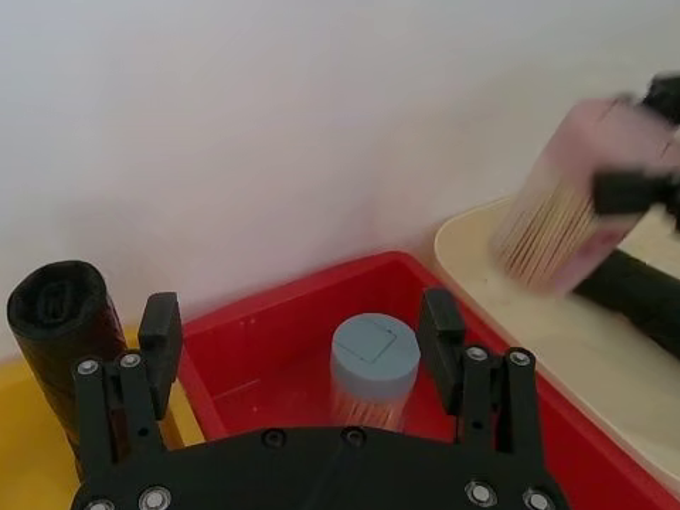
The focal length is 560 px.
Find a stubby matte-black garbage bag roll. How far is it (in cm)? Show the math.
Location: (61, 313)
Endpoints: (33, 372), (120, 328)
Size in the image = sqrt((120 - 33)^2 + (372 - 328)^2) = 97 px
Real size ≈ 4.0 cm
Depth = focal length * real size / size in the image = 560 * 4.0 / 97 = 23.1 cm
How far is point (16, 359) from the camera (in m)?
0.335
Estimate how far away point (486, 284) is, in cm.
45.9
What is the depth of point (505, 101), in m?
0.384
